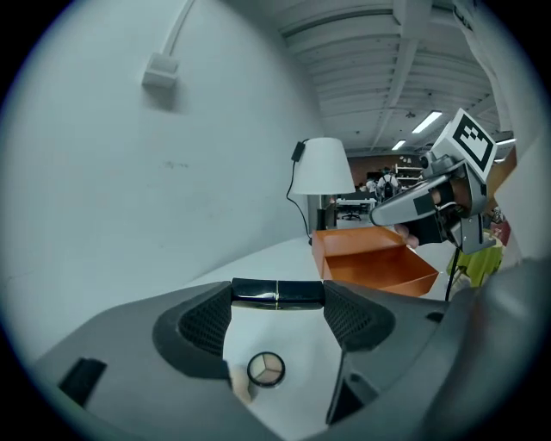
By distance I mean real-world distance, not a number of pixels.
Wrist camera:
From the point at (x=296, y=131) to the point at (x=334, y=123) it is 2.769 metres.
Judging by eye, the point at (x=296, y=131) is 0.864 metres from the camera.
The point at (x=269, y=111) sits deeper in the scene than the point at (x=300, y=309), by 0.486 metres.
